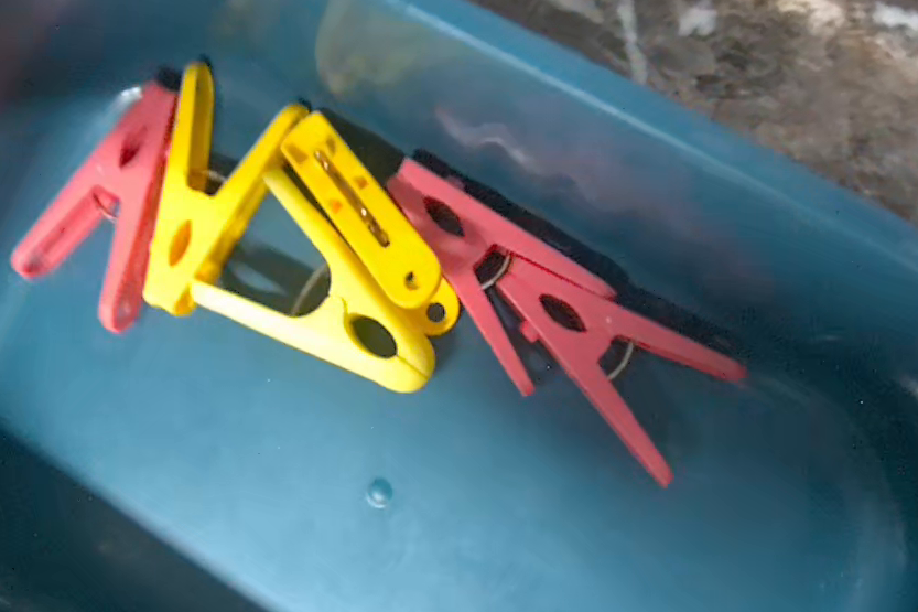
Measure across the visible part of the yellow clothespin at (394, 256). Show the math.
Actual size ~ 5.8 cm
Endpoints: (296, 125), (449, 328)
Size in pixels = sqrt((449 - 296)**2 + (328 - 125)**2) = 254 px
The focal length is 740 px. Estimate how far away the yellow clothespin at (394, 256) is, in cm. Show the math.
Distance = focal length * actual size / size in pixels = 740 * 5.8 / 254 = 16.9 cm
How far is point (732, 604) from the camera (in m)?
0.17
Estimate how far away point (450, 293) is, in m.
0.17
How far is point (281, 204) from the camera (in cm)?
18.6
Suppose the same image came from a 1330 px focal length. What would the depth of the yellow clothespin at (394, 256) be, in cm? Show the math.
Distance = focal length * actual size / size in pixels = 1330 * 5.8 / 254 = 30.4 cm
